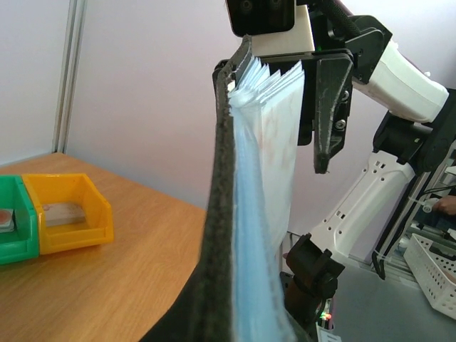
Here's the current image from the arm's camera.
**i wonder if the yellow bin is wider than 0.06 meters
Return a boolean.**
true

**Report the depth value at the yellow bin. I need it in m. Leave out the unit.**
0.56

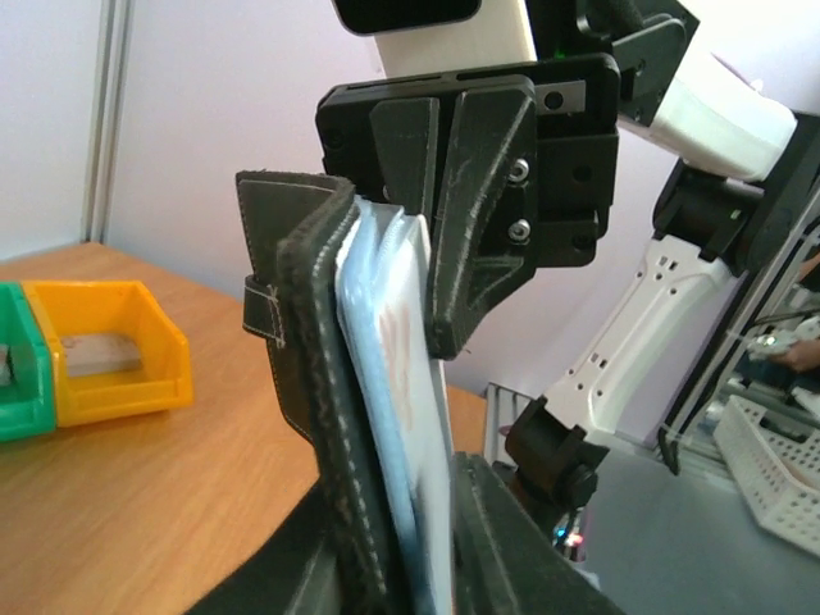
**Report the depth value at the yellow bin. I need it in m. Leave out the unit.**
0.55

